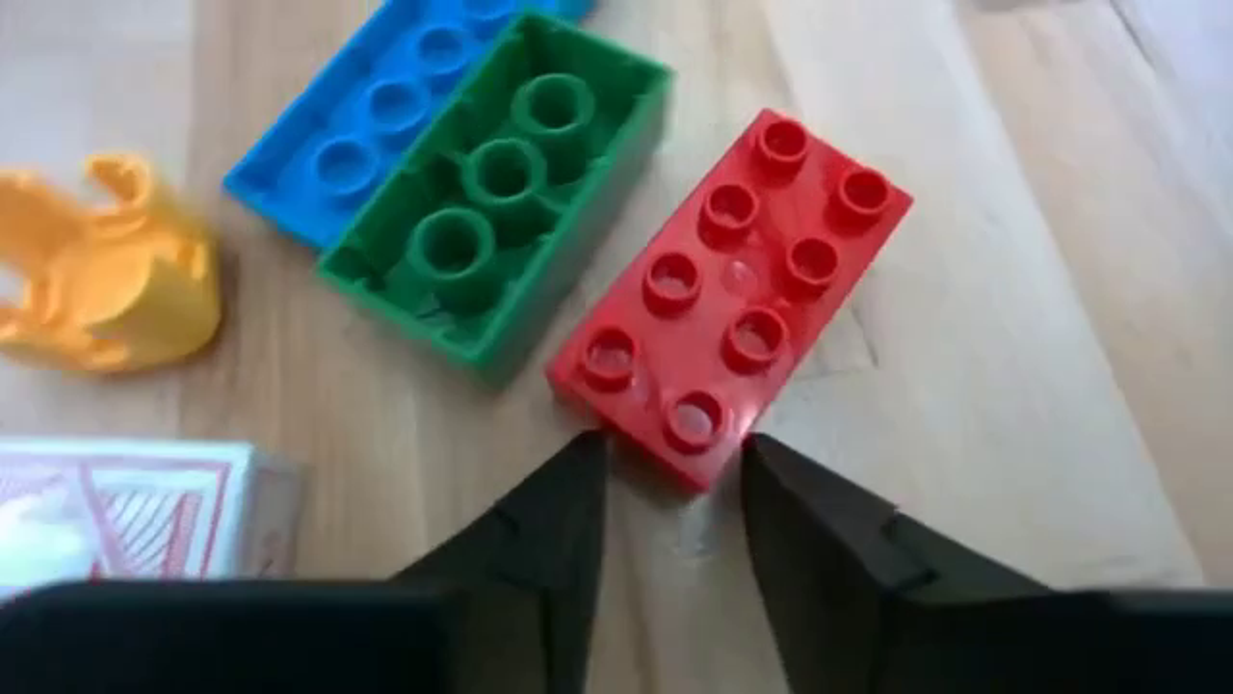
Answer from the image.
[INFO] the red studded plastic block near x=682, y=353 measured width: 30 mm
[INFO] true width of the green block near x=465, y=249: 35 mm
